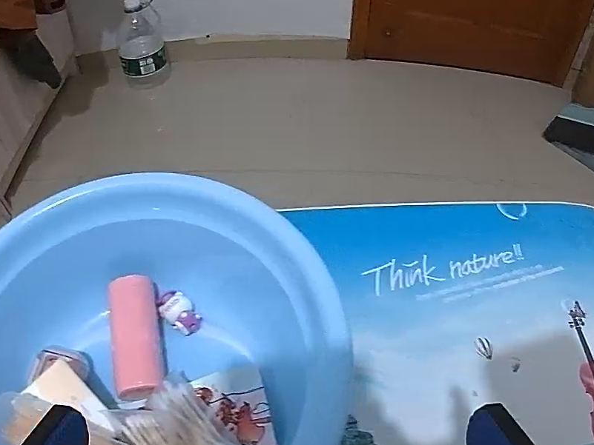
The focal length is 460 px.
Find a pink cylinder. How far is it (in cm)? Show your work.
Pixel: (135, 336)
Opposite edges: (110, 339), (161, 333)
Apparent size = √((161 - 110)² + (339 - 333)²) = 51 px
Physical size ≈ 3.6 cm
Distance from the camera = focal length · physical size / apparent size = 460 · 3.6 / 51 = 32.5 cm
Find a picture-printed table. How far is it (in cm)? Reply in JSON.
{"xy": [502, 278], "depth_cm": 36.1}
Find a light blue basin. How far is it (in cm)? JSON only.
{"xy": [317, 292], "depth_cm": 24.3}
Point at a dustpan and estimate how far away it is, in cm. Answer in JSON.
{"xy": [586, 138], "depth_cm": 120.3}
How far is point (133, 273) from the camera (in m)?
0.329
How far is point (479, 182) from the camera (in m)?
1.182
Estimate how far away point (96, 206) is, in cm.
29.4
